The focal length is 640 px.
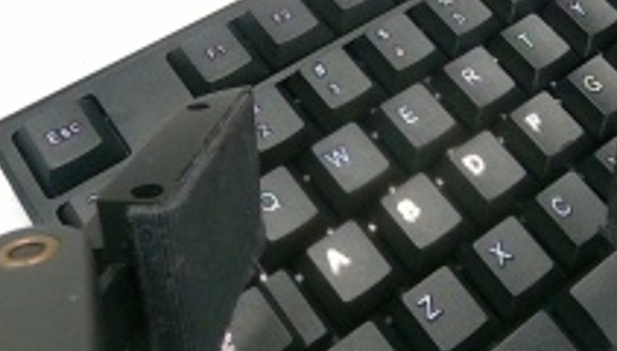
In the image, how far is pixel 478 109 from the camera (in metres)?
0.143

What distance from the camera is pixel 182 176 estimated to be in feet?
0.270

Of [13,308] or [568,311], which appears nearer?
[13,308]

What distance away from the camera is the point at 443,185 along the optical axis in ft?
0.454

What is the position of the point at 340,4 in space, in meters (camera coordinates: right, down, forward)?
(0.008, -0.042, 0.157)

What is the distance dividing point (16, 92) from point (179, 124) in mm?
97

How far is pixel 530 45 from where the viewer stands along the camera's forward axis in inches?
5.92

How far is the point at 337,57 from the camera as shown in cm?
15.1

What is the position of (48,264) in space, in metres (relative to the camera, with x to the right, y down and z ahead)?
(-0.029, 0.010, 0.075)

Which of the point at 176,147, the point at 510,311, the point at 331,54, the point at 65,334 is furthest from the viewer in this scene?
the point at 331,54

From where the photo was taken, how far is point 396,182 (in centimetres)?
13.9

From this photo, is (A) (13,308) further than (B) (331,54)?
No

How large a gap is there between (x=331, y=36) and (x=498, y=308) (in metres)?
0.077

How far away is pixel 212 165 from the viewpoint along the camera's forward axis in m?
0.088

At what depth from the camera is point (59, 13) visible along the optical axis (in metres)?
0.187

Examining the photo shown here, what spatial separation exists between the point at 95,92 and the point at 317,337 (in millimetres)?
76

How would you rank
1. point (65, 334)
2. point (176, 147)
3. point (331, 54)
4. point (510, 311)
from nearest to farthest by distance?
point (65, 334) → point (176, 147) → point (510, 311) → point (331, 54)

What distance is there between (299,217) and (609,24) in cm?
9.3

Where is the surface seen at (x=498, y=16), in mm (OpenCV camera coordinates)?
(49, -41, 160)

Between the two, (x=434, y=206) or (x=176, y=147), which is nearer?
(x=176, y=147)

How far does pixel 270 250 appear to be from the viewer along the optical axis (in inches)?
5.16
